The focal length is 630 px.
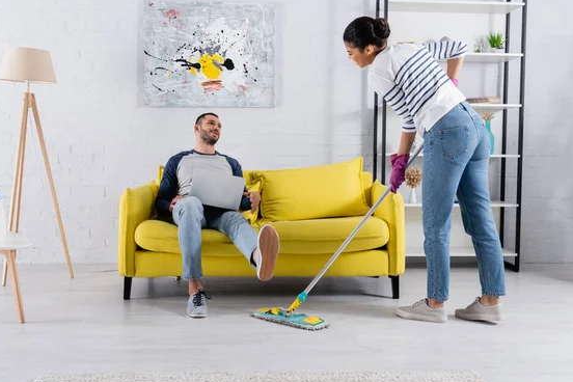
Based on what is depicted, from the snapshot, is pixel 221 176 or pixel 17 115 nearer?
pixel 221 176

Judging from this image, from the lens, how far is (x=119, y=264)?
3.18 m

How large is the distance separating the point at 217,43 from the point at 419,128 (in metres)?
2.02

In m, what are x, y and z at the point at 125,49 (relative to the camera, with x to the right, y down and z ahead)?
(-1.10, -0.96, 4.25)

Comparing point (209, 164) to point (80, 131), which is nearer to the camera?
point (209, 164)

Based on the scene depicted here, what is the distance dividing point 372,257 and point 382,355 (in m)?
0.95

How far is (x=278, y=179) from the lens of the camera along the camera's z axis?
12.4 ft

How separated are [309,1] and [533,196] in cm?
210

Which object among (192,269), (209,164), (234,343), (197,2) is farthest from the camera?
(197,2)

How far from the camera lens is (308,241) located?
3126 mm

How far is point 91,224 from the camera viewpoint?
431 centimetres

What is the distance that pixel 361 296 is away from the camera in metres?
3.32

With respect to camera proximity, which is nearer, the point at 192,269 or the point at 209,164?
the point at 192,269

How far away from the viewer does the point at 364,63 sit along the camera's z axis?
105 inches

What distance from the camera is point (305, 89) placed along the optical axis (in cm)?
433

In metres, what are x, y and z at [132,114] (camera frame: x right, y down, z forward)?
(-1.05, -0.52, 4.28)

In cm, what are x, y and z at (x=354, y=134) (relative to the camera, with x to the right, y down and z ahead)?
(47, -39, 436)

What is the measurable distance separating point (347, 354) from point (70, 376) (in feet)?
3.15

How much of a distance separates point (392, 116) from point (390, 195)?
1.30 metres

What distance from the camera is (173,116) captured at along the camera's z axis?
14.0ft

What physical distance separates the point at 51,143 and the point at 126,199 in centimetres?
141

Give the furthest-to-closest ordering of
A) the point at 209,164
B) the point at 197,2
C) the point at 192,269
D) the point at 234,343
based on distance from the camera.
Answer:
the point at 197,2
the point at 209,164
the point at 192,269
the point at 234,343

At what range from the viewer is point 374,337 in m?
2.53
